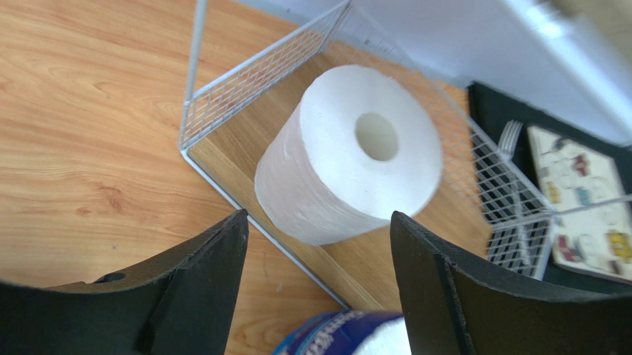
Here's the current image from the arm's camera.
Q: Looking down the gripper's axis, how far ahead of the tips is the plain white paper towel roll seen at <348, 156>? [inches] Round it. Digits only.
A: 2
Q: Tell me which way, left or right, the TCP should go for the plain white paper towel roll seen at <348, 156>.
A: right
